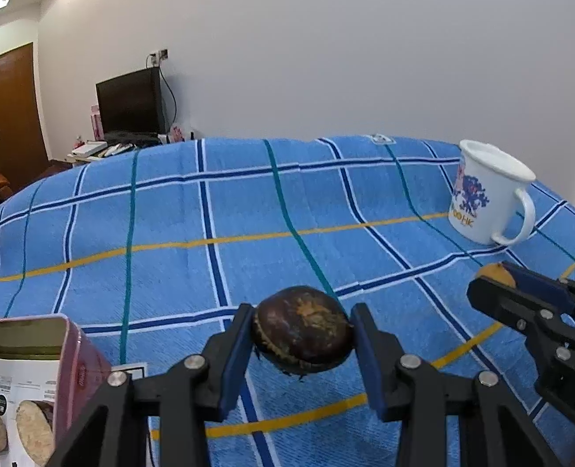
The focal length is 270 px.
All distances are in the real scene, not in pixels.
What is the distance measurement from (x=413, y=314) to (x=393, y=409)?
5.11 inches

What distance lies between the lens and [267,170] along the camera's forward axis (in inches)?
10.98

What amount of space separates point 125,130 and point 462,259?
2039 millimetres

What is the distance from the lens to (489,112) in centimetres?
79.8

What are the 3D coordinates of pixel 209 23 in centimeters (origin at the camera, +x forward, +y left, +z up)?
(107.5, 43.5, 113.0)

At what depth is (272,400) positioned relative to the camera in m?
0.126

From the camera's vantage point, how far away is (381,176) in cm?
29.6

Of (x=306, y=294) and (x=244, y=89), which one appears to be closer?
(x=306, y=294)

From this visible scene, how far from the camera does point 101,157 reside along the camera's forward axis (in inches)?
58.11

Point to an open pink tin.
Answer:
(24, 364)

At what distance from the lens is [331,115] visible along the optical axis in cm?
113.8

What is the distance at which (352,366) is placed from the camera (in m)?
0.144

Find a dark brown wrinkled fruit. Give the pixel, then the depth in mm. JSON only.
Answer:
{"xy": [303, 334], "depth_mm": 95}

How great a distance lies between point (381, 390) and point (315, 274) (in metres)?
0.143

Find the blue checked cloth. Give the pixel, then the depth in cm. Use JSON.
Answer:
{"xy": [170, 223], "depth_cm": 24.0}

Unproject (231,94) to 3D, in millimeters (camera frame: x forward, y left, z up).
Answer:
(1277, 303, 736)

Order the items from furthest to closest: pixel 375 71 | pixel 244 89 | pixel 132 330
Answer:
pixel 244 89
pixel 375 71
pixel 132 330

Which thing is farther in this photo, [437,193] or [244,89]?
[244,89]

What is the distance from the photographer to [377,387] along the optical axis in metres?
0.067

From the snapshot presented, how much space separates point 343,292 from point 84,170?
1.042ft
